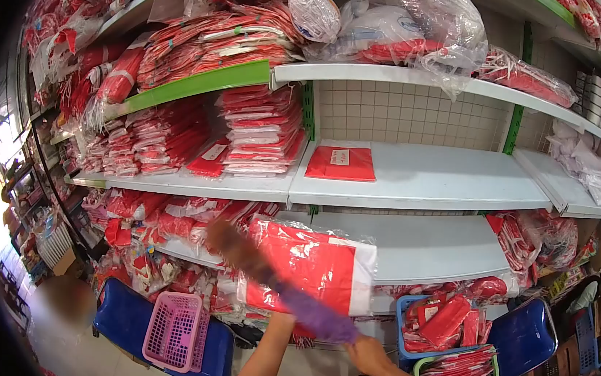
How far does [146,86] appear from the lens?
0.500 meters

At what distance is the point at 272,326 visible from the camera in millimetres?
394

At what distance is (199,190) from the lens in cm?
62.5

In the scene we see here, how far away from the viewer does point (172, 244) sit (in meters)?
0.914

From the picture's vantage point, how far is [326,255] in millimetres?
457

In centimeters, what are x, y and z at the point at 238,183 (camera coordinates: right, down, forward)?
(-17.6, -1.3, 62.1)

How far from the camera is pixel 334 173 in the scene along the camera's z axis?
1.967 feet

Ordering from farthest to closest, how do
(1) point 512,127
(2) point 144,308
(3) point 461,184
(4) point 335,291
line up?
(2) point 144,308, (1) point 512,127, (3) point 461,184, (4) point 335,291

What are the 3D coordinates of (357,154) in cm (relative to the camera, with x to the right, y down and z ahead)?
(18.0, -10.6, 68.3)

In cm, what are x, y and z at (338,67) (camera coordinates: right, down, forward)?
(6.5, -21.9, 36.1)

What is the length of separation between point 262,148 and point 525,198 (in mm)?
815

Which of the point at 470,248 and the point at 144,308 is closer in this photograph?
the point at 470,248

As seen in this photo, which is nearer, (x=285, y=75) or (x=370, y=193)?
(x=285, y=75)

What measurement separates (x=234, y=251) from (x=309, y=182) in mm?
276

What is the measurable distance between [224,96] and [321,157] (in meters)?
0.335

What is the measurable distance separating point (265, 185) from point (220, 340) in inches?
32.75

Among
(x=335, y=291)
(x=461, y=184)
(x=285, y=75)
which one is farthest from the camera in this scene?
(x=461, y=184)

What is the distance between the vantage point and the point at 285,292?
15.67 inches

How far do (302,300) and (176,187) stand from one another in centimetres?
51.8

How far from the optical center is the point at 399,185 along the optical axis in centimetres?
54.4

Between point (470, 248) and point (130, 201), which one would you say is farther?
point (130, 201)

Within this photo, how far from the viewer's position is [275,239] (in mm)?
447

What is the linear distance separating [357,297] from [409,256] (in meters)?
0.436
